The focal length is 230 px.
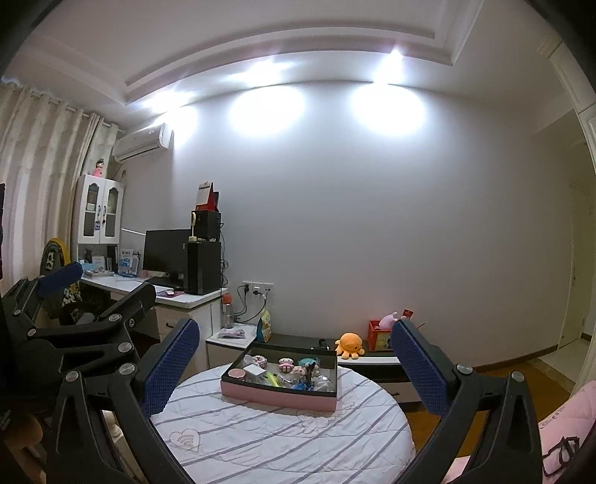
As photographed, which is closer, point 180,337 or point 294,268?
point 180,337

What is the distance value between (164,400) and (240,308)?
174.0cm

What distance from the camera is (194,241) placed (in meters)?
1.436

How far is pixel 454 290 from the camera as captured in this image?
57.66 inches

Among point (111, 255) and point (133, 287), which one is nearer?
point (133, 287)

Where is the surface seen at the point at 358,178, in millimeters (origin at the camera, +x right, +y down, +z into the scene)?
(476, -566, 1580)

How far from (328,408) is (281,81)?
2.276 meters

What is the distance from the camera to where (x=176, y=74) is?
1.366 metres

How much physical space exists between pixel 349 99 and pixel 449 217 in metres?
1.251

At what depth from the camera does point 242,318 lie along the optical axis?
1.730 meters

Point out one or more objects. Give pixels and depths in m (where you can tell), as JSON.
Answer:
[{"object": "pink cushion", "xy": [566, 421]}, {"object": "striped white cloth", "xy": [283, 439], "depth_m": 0.340}]

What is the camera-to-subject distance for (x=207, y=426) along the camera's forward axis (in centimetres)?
34.9

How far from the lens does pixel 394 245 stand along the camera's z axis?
154.7 cm

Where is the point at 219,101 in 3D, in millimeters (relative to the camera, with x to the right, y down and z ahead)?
(-708, -1477, 1774)

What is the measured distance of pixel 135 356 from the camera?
0.079 metres

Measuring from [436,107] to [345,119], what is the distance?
0.898 meters

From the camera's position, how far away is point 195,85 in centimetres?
156.2

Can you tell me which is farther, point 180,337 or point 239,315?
point 239,315
